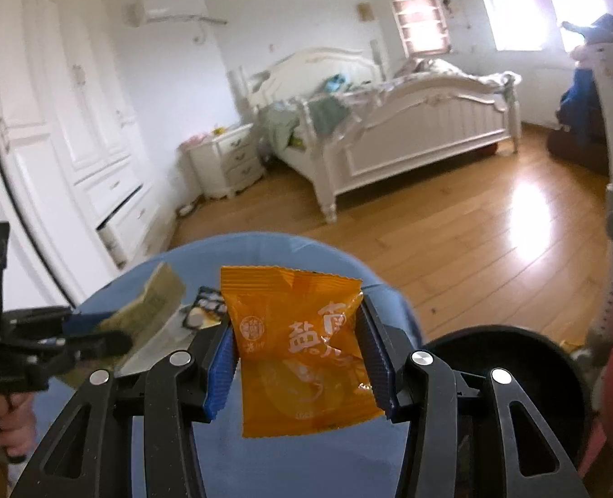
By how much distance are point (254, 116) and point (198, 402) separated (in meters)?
3.44

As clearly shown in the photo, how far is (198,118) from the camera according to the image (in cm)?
260.5

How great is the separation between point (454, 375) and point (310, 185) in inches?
90.60

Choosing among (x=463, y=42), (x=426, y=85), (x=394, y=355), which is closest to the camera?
(x=394, y=355)

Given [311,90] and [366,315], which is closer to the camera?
[366,315]

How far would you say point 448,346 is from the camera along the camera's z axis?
1.054 feet

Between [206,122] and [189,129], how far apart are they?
246 millimetres

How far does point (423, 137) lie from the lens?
1.58m

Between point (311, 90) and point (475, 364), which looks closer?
point (475, 364)

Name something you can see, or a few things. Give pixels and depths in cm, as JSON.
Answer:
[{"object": "black round bin", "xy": [522, 371], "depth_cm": 27.9}, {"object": "orange snack packet", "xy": [300, 344], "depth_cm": 10.4}]

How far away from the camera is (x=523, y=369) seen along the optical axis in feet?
0.91

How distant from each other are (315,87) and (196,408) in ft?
11.75

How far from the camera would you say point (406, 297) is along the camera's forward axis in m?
1.00

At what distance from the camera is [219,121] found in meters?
2.83

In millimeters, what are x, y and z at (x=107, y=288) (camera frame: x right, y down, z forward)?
(-378, 80, 435)

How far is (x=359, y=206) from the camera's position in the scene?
1735mm

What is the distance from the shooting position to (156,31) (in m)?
1.90

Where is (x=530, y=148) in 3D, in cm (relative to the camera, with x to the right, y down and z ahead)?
(207.8, -88.9, 184.1)
